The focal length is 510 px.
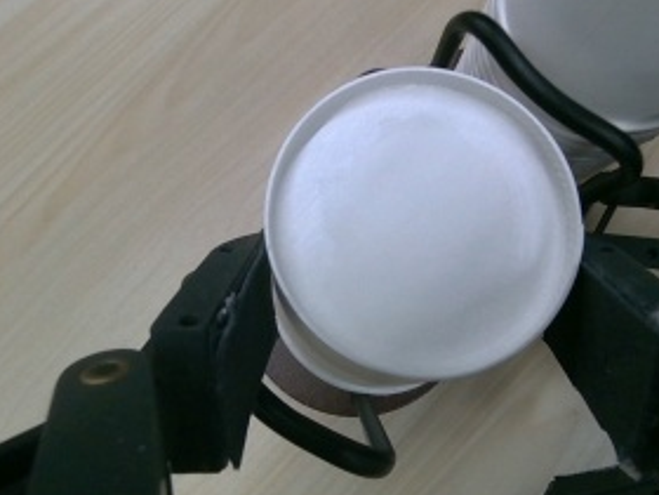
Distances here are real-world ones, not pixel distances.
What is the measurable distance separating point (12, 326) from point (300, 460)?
147 mm

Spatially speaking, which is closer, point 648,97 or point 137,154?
point 648,97

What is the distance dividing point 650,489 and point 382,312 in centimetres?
13.8

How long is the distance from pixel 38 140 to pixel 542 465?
29.1cm

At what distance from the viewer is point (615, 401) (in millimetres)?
77

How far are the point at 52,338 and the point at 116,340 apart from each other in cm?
2.9

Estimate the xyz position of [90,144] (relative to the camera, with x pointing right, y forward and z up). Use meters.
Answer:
(-0.119, 0.262, 0.051)

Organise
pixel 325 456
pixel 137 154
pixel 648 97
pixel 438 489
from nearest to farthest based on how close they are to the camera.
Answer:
pixel 325 456, pixel 648 97, pixel 438 489, pixel 137 154

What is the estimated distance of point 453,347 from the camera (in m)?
0.079

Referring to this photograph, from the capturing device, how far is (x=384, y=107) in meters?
0.089

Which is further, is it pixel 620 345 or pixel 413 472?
pixel 413 472

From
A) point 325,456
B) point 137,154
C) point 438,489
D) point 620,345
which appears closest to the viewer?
point 620,345

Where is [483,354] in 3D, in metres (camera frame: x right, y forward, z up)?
(0.024, 0.079, -0.017)

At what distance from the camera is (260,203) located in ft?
0.846

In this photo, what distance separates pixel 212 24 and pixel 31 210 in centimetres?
13.2

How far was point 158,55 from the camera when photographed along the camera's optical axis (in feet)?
0.892

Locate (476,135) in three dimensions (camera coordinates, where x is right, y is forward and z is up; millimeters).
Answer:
(26, 87, 19)

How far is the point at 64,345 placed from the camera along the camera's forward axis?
0.245 meters

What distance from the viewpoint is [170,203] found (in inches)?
10.13

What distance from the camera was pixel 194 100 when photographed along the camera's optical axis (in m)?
0.268

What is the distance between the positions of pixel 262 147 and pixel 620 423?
8.56 inches

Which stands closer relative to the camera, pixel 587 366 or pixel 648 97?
pixel 587 366

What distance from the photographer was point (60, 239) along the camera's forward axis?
253mm
